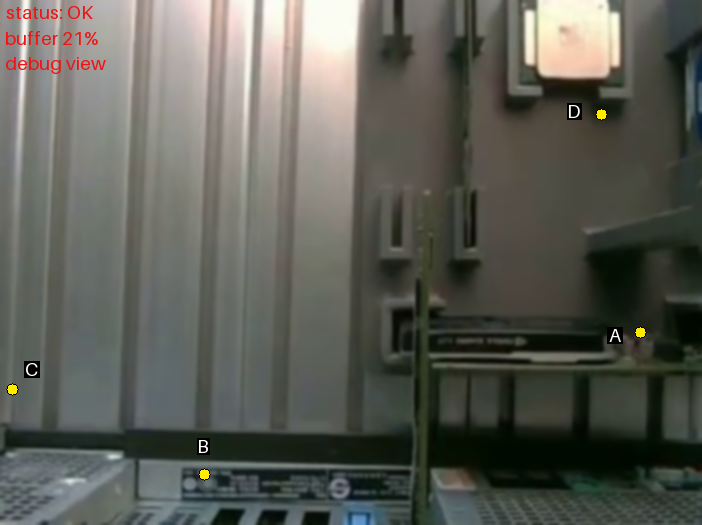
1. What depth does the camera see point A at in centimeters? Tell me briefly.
Roughly 33.6 cm from the viewpoint.
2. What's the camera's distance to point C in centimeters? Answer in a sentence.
It's roughly 37.7 cm from the lens.
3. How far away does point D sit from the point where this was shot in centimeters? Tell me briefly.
Roughly 37.3 cm from the viewpoint.
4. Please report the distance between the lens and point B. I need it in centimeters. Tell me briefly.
35.7 cm or so.
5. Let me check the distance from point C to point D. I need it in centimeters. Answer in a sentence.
My estimate is 33.9 cm.
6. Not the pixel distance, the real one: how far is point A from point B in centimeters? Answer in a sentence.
I get 22.4 cm.
